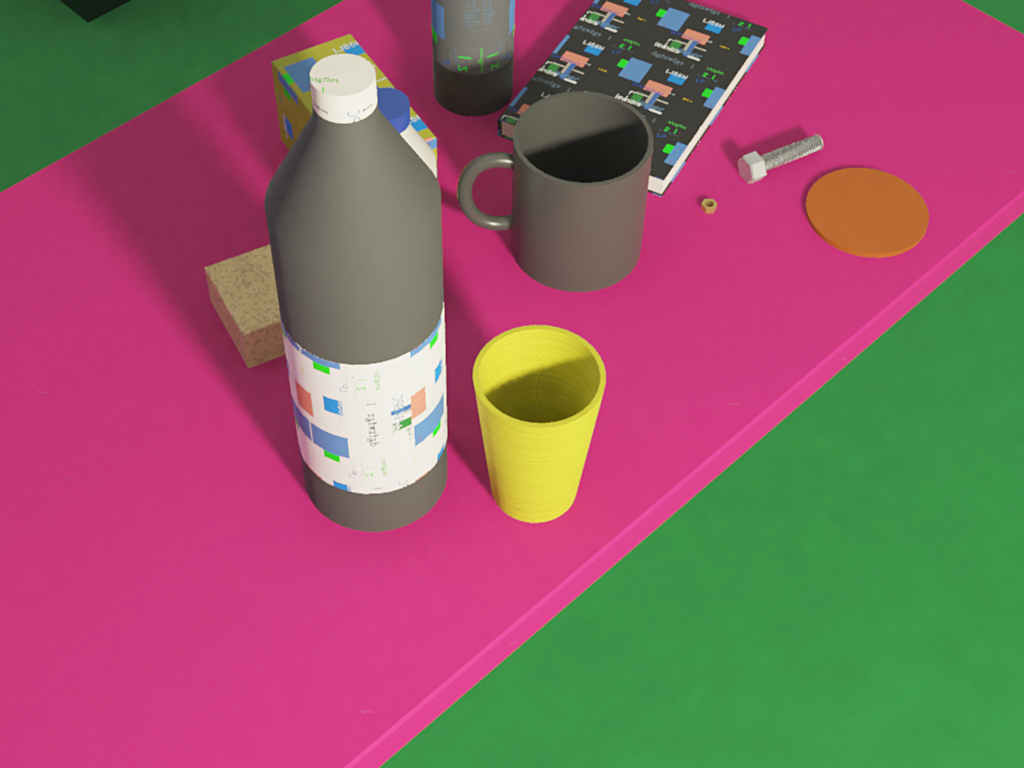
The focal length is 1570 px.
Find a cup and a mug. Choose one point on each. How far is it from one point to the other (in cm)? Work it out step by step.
Cup: pixel (537, 393), depth: about 93.5 cm
Mug: pixel (568, 215), depth: about 100.8 cm
Difference across the image: about 11.5 cm
Depth difference = 100.8 - 93.5 = 7.3 cm
Straight-line distance = sqrt(difference across the image^2 + depth difference^2) = sqrt(11.5^2 + 7.3^2) = 13.6 cm
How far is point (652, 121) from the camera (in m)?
1.15
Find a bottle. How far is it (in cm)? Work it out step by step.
Pixel: (361, 305)
Edge pixels: (278, 295), (442, 289)
Span in the image = sqrt((442 - 278)^2 + (295 - 289)^2) = 164 px
Actual span: about 8.4 cm
Distance = focal length * actual span / span in the image = 1570 * 8.4 / 164 = 80.4 cm
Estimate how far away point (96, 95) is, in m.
2.36
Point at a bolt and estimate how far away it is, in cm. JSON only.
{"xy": [775, 158], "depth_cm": 113.0}
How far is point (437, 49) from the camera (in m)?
1.14
